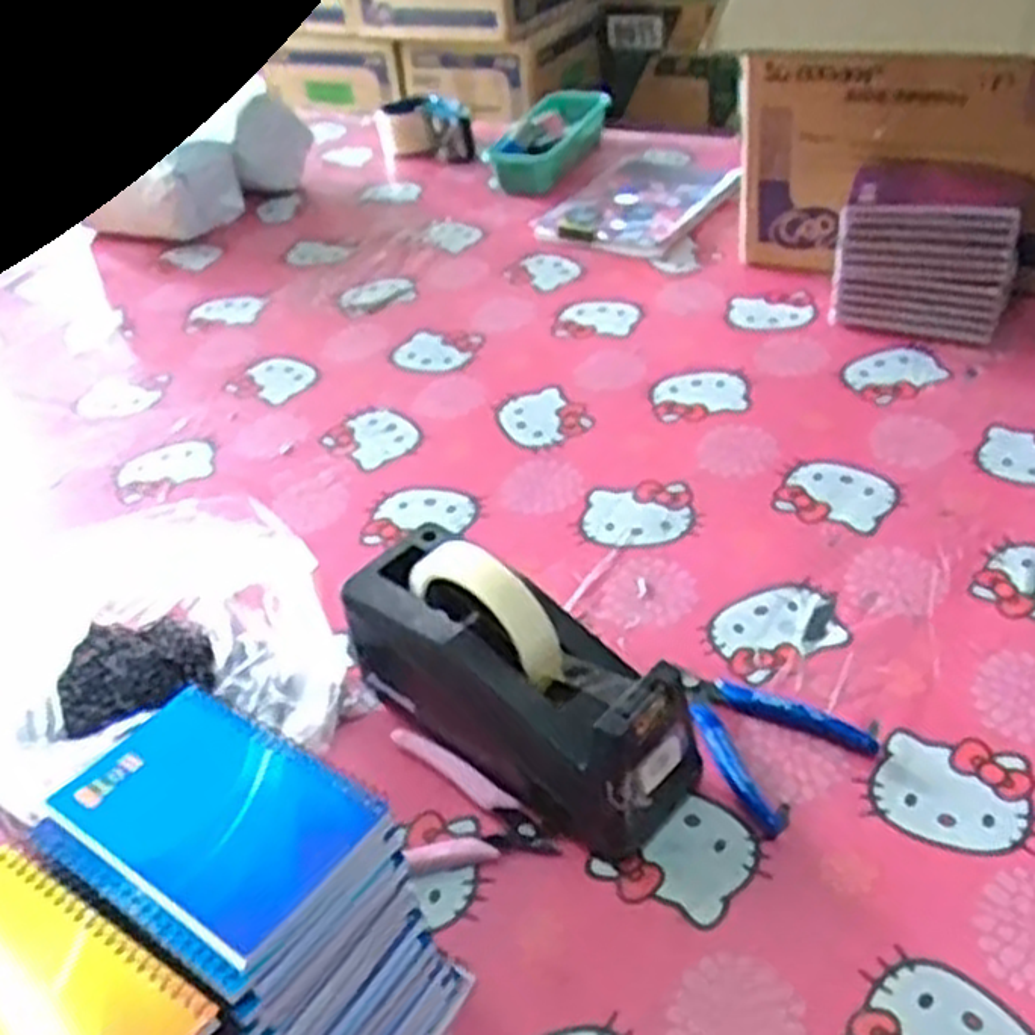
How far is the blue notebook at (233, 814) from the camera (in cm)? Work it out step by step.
Opposite edges: (105, 752), (315, 905)
True span across the line of sight: about 10.8 cm
Span in pixels = sqrt((315 - 105)^2 + (905 - 752)^2) = 260 px
Focal length: about 1090 px
Depth = focal length * true span / span in pixels = 1090 * 10.8 / 260 = 45.3 cm
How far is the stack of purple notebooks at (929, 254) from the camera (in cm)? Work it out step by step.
Opposite edges: (837, 235), (1018, 264)
True span across the line of sight: about 15.5 cm
Span in pixels = sqrt((1018 - 837)^2 + (264 - 235)^2) = 183 px
Depth = focal length * true span / span in pixels = 1090 * 15.5 / 183 = 92.3 cm
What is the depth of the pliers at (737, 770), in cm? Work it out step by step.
Opposite edges: (680, 676), (788, 810)
True span across the line of sight: about 9.7 cm
Span in pixels = sqrt((788 - 680)^2 + (810 - 676)^2) = 172 px
Depth = focal length * true span / span in pixels = 1090 * 9.7 / 172 = 61.5 cm
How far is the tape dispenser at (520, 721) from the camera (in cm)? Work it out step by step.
Opposite edges: (365, 564), (682, 802)
True span across the line of sight: about 21.6 cm
Span in pixels = sqrt((682 - 365)^2 + (802 - 564)^2) = 396 px
Depth = focal length * true span / span in pixels = 1090 * 21.6 / 396 = 59.5 cm
